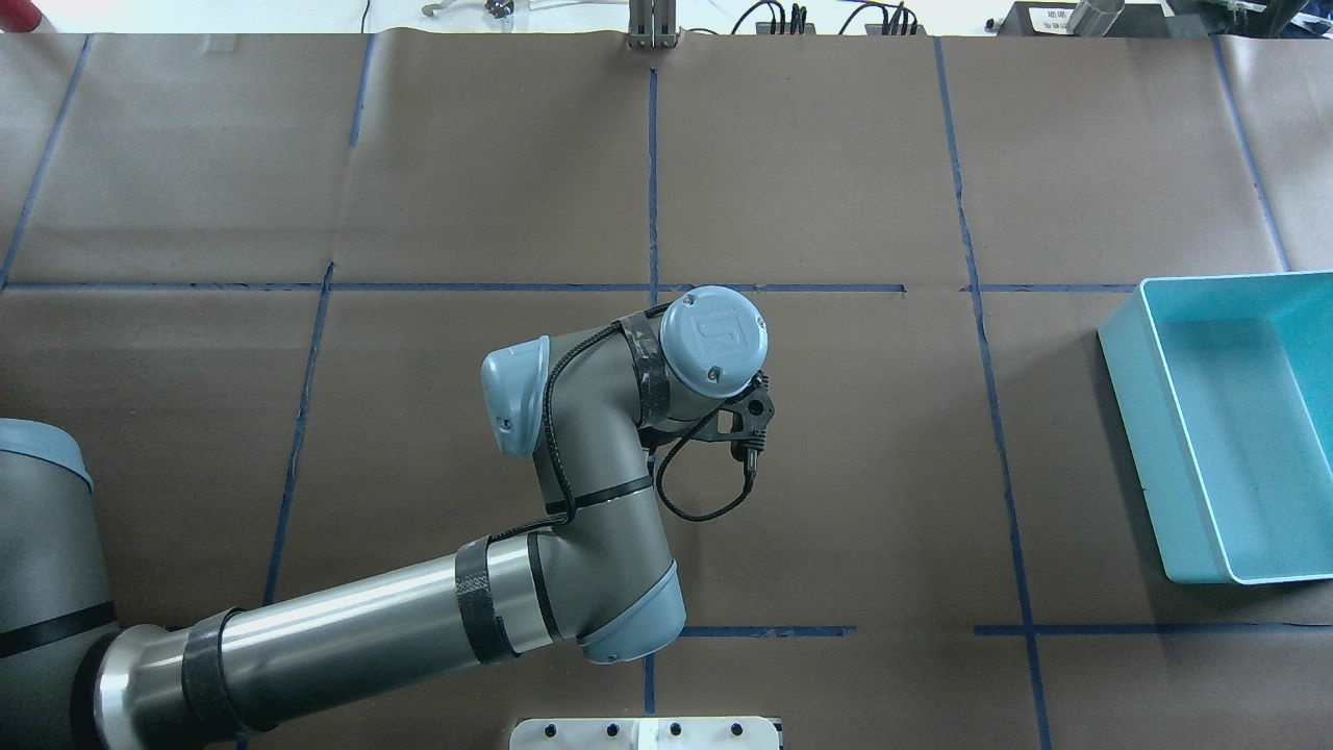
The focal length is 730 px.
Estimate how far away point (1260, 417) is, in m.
0.841
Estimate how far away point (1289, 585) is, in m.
0.779
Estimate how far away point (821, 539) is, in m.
0.791
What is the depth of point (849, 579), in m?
0.778
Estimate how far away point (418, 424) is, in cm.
83.1
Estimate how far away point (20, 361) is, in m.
0.855
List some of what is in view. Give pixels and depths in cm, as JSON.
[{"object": "red cylinder bottle", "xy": [16, 16], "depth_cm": 114.1}, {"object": "aluminium frame post", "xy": [651, 23], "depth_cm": 99.1}]
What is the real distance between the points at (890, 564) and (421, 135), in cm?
79.9
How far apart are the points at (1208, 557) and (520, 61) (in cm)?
101.2
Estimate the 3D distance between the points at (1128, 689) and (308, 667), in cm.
76.3
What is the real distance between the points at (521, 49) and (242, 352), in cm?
55.1
